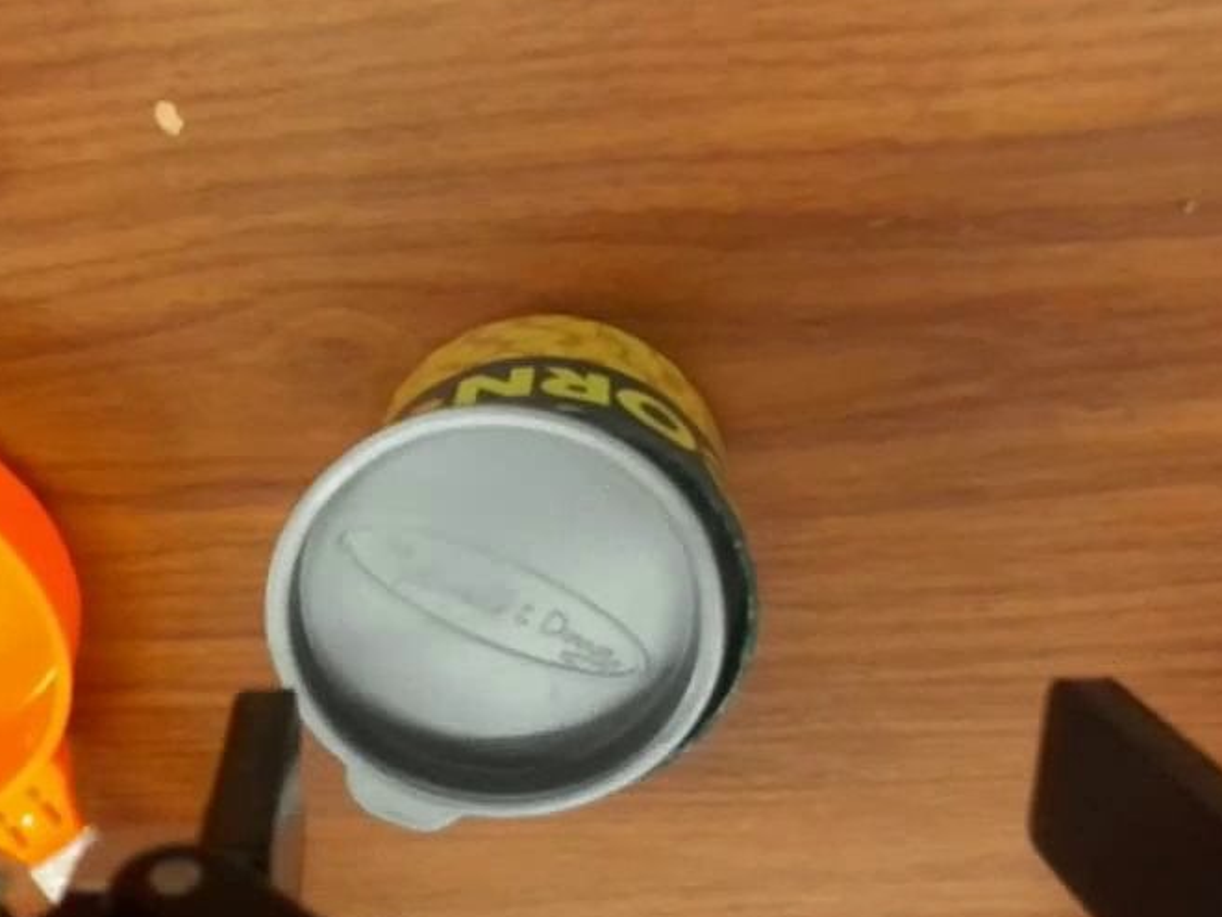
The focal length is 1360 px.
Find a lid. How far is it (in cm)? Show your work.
Position in the image: (493, 586)
Edge pixels: (271, 640), (721, 584)
Size in the image = √((721 - 271)² + (640 - 584)²) = 453 px
True size ≈ 6.4 cm
Distance from the camera = focal length × true size / size in the image = 1360 × 6.4 / 453 = 19.2 cm
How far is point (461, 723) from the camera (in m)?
0.208
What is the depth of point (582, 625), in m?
0.199
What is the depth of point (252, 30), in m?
0.223
